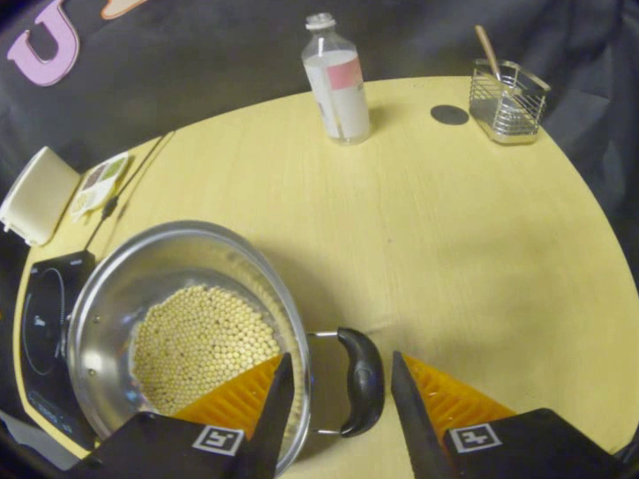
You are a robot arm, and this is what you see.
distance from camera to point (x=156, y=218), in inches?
14.6 in
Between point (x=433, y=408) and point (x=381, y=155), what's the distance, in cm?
31.0 cm
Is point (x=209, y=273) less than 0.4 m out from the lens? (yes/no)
Yes
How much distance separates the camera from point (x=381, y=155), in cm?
32.7 cm
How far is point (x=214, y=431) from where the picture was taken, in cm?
6.6 cm
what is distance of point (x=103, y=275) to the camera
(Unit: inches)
8.8 in
